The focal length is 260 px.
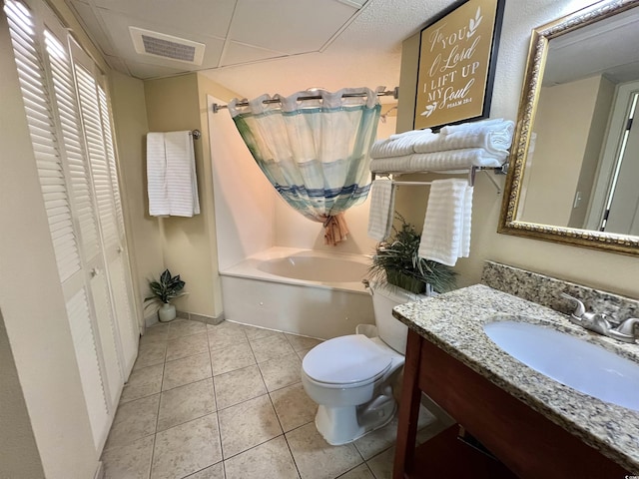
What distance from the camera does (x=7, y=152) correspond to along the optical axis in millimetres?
700

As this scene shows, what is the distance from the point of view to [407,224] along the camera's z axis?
5.01 feet

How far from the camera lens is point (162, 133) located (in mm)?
2039

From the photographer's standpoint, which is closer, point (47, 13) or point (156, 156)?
point (47, 13)

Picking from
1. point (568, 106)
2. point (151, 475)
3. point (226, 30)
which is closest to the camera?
point (568, 106)

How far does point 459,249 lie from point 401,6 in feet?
3.73

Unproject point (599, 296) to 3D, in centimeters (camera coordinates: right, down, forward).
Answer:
(89, 18, 82)

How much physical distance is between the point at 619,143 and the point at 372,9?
1.10 m

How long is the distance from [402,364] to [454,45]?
156 centimetres

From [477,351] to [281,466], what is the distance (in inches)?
43.2

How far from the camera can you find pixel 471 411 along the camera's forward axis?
708 mm

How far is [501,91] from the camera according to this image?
41.7 inches

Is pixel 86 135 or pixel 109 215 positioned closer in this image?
pixel 86 135

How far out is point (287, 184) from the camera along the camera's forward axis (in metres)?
2.02

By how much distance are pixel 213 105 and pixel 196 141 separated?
0.33 meters

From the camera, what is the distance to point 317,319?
84.2 inches

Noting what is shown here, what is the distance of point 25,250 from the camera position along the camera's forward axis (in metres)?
0.75

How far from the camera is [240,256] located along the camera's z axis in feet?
8.61

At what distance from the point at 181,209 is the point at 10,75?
137cm

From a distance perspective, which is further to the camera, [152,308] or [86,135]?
[152,308]

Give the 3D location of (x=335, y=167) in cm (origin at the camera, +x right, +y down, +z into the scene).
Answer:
(12, -52, 186)

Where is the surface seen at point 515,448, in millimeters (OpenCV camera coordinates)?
(464, 495, 609)

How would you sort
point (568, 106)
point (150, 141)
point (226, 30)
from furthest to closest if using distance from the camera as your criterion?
point (150, 141)
point (226, 30)
point (568, 106)
